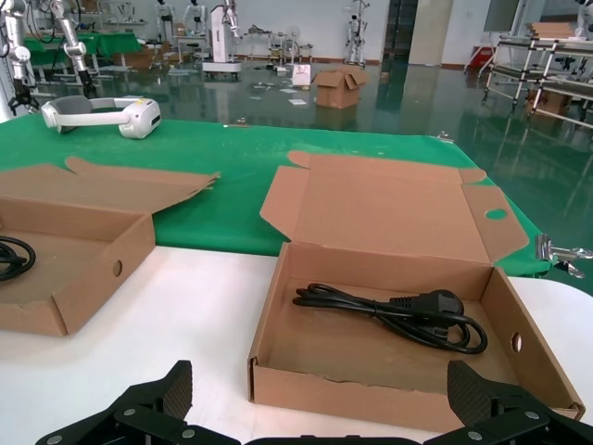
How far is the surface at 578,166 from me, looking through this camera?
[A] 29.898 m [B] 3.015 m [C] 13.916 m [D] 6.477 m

[B] 3.015 m

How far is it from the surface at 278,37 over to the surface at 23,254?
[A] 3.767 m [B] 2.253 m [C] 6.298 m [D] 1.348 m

[C] 6.298 m

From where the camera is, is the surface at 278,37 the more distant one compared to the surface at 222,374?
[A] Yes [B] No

[A] Yes

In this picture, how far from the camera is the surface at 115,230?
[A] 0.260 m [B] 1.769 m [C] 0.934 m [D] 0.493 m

[D] 0.493 m

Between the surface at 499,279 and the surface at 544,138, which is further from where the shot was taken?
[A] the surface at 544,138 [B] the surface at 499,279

[A] the surface at 544,138

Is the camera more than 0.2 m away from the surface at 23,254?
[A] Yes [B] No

[A] Yes

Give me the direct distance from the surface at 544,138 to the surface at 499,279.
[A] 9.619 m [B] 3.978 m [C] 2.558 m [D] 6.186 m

[B] 3.978 m

